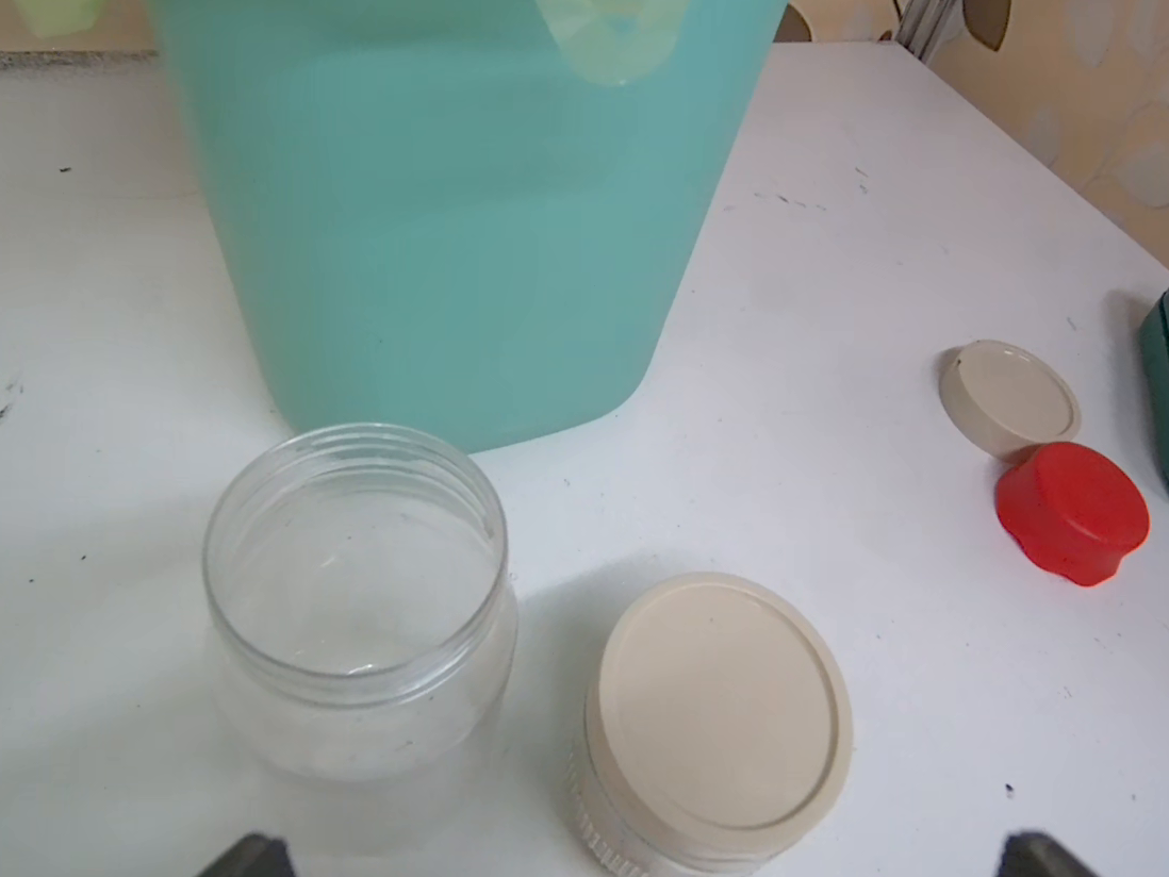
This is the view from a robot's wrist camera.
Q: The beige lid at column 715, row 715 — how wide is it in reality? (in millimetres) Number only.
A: 80
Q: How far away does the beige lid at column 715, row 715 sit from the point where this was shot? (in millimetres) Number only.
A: 209
